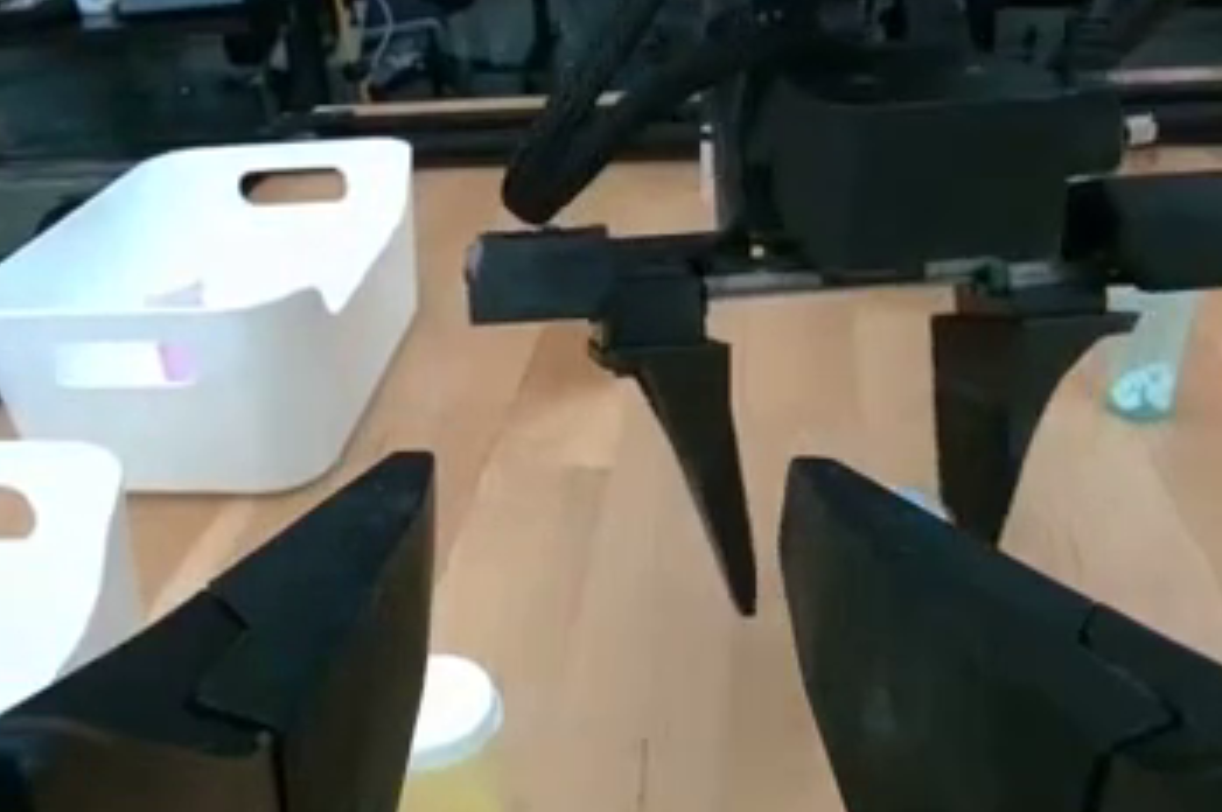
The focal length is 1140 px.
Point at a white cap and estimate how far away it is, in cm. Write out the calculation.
Pixel: (460, 705)
Edges: (450, 764), (471, 661)
Size in the image = √((471 − 450)² + (764 − 661)²) = 105 px
Physical size ≈ 2.2 cm
Distance = focal length × physical size / size in the image = 1140 × 2.2 / 105 = 23.9 cm
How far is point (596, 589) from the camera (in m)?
0.37
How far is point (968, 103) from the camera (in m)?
0.21
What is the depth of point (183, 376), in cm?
40.8
